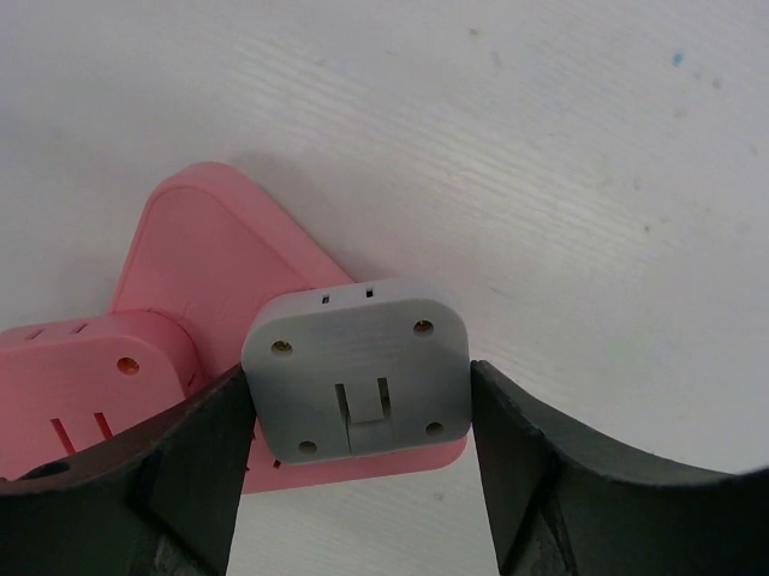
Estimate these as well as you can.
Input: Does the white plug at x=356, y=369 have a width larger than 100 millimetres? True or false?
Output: false
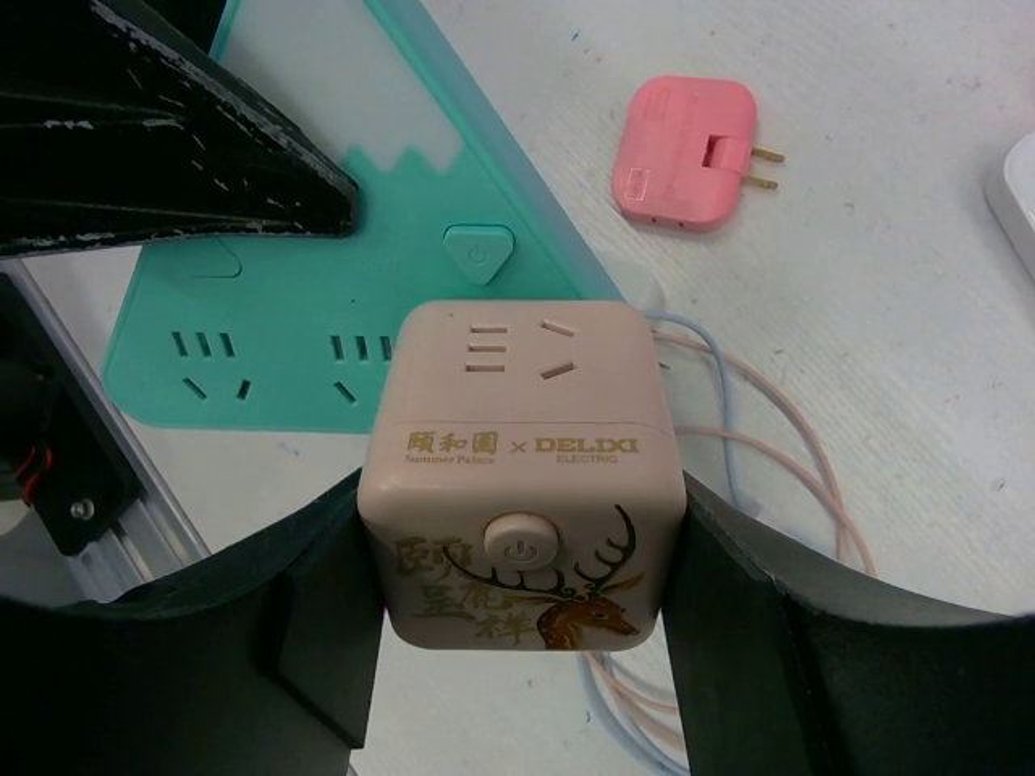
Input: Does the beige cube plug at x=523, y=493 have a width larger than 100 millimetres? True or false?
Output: false
